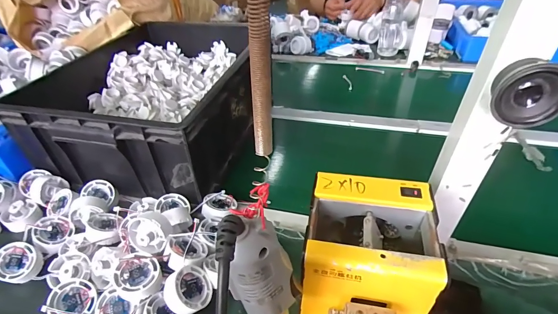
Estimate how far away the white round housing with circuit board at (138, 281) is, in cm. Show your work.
Edges: (113, 278), (163, 278)
Real size ≈ 6.2 cm
Size in the image = 163 - 113 = 50 px
Focal length ≈ 320 px
Depth = focal length × real size / size in the image = 320 × 6.2 / 50 = 39.7 cm
